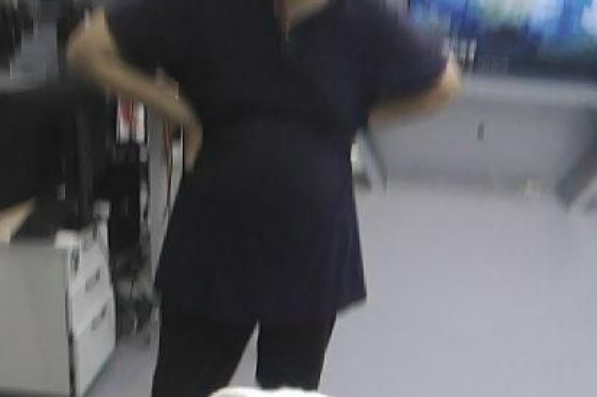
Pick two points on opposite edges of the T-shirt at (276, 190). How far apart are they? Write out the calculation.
True size ~ 48.6 cm
Endpoints: (276, 15), (276, 320)
Size in the image = 320 - 15 = 305 px
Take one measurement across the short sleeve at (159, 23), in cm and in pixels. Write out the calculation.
True size ~ 13.5 cm
Endpoints: (107, 20), (192, 25)
Size in the image = sqrt((192 - 107)**2 + (25 - 20)**2) = 85 px
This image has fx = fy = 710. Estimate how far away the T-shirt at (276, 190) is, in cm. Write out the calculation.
Distance from the camera = focal length * true size / size in the image = 710 * 48.6 / 305 = 113.1 cm
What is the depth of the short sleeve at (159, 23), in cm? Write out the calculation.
Distance from the camera = focal length * true size / size in the image = 710 * 13.5 / 85 = 112.8 cm
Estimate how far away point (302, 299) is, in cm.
121.3
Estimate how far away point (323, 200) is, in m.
1.155
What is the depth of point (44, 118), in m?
1.896
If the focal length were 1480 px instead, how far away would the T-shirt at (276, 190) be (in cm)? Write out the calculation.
Distance from the camera = focal length * true size / size in the image = 1480 * 48.6 / 305 = 235.8 cm
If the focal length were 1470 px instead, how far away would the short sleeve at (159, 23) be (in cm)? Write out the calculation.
Distance from the camera = focal length * true size / size in the image = 1470 * 13.5 / 85 = 233.5 cm
